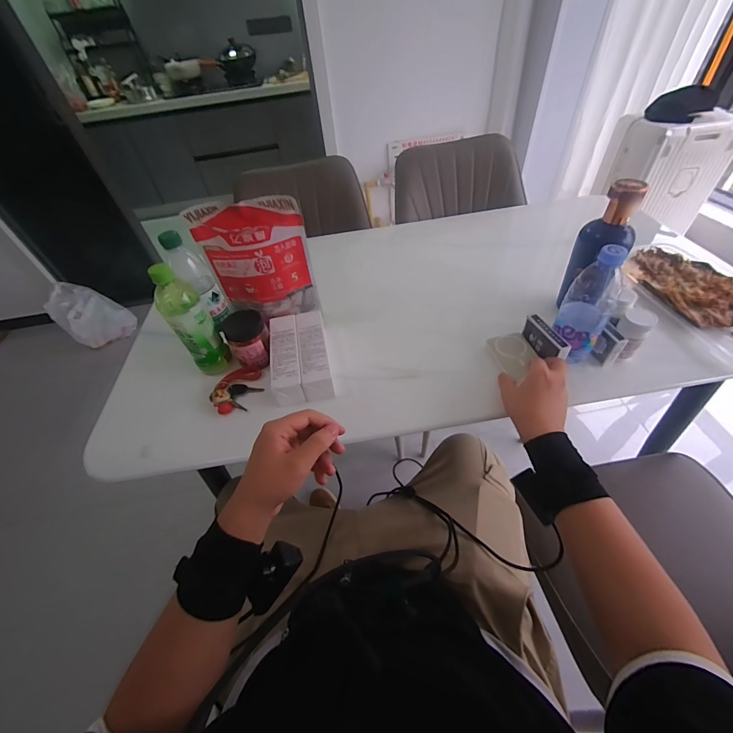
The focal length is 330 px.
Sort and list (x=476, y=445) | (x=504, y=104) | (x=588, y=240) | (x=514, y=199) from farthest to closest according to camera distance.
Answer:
(x=504, y=104), (x=514, y=199), (x=476, y=445), (x=588, y=240)

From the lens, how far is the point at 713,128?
1617mm

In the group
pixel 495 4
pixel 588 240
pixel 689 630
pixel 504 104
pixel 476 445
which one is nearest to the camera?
pixel 689 630

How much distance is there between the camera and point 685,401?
31.23 inches

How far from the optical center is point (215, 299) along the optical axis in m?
0.625

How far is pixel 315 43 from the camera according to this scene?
1447 mm

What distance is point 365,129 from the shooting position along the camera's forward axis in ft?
5.615

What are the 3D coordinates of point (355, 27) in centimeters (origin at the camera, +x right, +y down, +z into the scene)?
(-4.8, -147.9, 145.9)

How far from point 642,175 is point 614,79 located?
73.9 cm

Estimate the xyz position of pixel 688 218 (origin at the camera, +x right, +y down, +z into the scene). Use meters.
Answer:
(1.892, -0.870, 1.969)

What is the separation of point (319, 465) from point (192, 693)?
0.231 meters

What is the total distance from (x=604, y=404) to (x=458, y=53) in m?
1.838

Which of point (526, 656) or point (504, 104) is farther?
point (504, 104)

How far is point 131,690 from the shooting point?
1.004 ft

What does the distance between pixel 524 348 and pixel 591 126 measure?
7.892 feet

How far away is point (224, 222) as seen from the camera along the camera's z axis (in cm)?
55.4

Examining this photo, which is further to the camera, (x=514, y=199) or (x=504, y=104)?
(x=504, y=104)

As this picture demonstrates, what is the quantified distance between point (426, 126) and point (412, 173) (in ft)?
3.533

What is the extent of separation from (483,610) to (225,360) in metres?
0.580

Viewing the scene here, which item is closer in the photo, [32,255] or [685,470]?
[685,470]

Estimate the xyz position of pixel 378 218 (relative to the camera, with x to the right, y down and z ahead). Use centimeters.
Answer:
(7.2, -87.1, 196.5)

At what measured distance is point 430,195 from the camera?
3.423 ft

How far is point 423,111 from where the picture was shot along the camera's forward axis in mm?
1739
